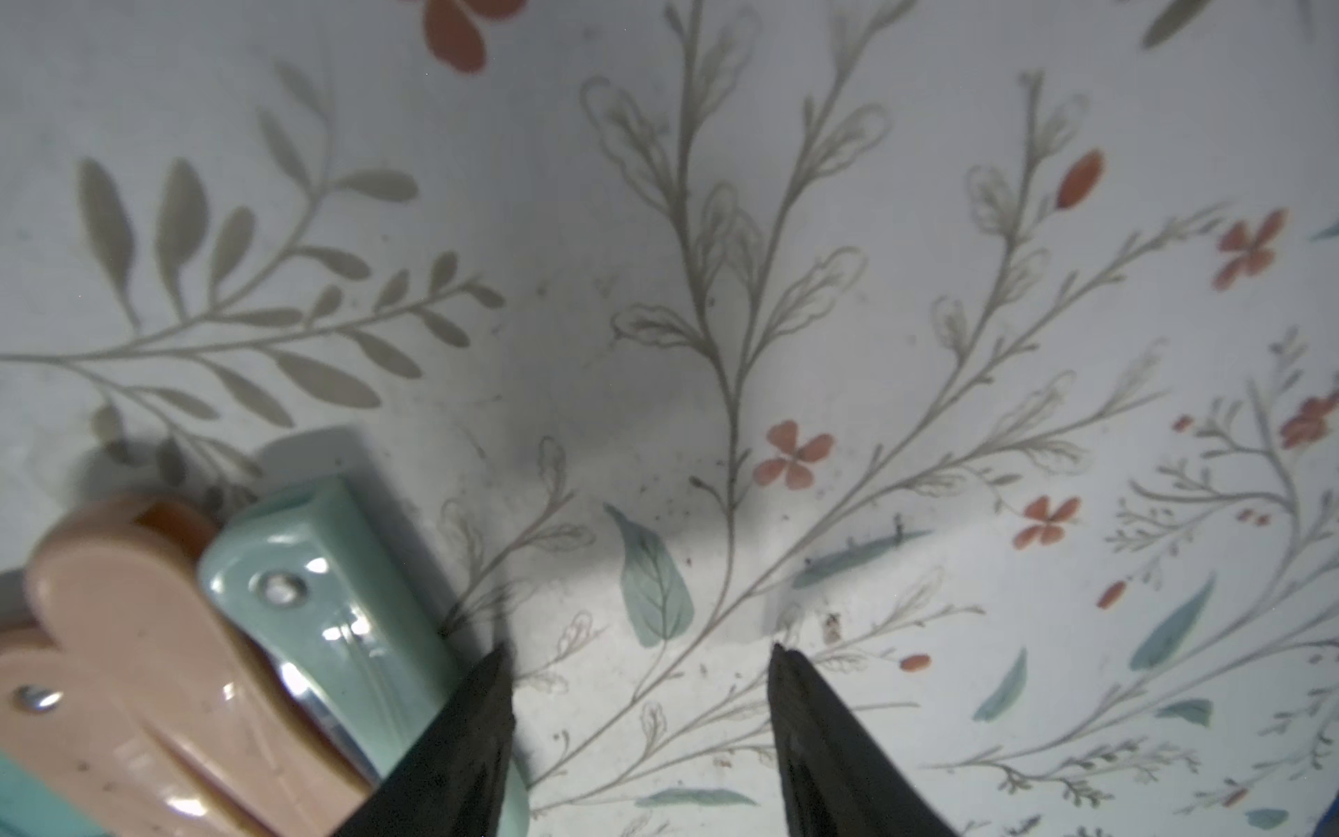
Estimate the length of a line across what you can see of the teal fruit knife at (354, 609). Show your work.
True span ≈ 2.7 cm
Endpoints: (280, 673), (397, 572)
Span in the image = √((397 - 280)² + (673 - 572)²) = 155 px
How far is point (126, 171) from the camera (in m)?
0.055
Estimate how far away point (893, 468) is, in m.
0.089
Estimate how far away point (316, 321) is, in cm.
6.5
